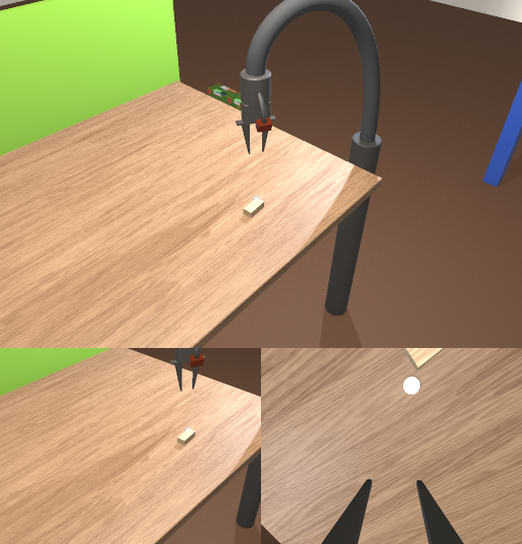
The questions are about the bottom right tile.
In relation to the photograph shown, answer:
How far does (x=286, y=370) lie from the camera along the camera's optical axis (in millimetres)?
193

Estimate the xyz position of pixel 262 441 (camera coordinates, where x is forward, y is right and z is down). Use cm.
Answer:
(22.0, -17.3, -0.6)

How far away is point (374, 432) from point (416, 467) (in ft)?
0.245

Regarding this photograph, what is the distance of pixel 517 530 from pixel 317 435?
322 mm

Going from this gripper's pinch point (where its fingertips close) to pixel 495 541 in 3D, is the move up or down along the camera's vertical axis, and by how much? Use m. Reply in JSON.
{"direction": "down", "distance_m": 0.121}

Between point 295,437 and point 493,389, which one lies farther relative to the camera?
point 295,437

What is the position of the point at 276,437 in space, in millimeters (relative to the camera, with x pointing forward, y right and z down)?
(218, -152, -11)

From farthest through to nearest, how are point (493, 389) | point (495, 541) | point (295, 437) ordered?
point (495, 541) > point (295, 437) > point (493, 389)

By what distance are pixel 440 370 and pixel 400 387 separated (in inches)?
1.95

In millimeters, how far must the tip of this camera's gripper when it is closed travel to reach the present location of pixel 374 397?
116

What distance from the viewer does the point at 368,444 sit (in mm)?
216

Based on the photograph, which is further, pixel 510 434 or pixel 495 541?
pixel 495 541

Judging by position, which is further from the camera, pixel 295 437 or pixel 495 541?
pixel 495 541

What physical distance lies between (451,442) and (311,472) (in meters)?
0.195

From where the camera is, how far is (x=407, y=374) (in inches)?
7.48

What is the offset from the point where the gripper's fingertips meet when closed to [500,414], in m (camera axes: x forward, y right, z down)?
(0.075, 0.130, -0.066)

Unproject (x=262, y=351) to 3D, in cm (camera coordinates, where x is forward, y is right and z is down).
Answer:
(18.8, -14.7, -10.8)

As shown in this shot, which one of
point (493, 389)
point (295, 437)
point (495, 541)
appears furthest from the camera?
point (495, 541)

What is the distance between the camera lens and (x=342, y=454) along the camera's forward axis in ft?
0.727

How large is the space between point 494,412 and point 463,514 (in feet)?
0.493

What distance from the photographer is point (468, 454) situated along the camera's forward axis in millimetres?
216

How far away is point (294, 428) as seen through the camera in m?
0.213

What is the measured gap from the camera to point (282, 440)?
0.219 m

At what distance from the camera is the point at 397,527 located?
0.254 metres

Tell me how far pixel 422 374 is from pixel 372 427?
0.086 meters

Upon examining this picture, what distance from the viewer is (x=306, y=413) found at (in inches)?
8.15

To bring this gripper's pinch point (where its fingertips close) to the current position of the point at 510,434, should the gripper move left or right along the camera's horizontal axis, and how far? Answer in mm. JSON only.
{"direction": "right", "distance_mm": 147}
